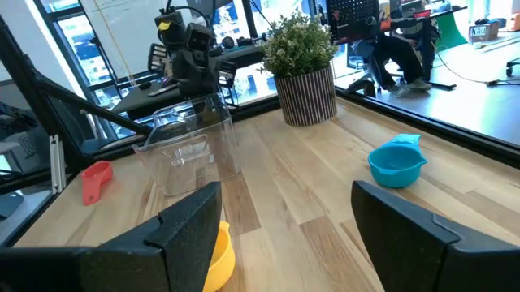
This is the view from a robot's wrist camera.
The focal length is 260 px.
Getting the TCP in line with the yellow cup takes 2.1 inches to the left and 5.7 inches down.
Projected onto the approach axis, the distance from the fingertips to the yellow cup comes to 4.4 inches.
